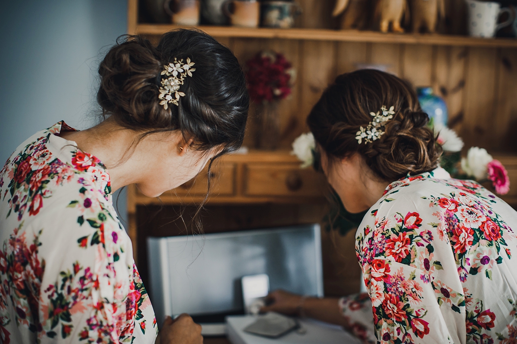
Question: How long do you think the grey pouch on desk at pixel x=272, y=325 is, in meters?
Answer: 0.123 meters

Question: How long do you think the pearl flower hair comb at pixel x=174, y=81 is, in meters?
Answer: 0.089 meters

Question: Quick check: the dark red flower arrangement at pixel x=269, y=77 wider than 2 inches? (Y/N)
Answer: Y

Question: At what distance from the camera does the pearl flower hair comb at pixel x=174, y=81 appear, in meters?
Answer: 0.934 meters

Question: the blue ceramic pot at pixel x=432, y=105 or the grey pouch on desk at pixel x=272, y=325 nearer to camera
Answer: The grey pouch on desk

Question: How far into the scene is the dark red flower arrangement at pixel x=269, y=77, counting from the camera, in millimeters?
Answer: 1543 millimeters

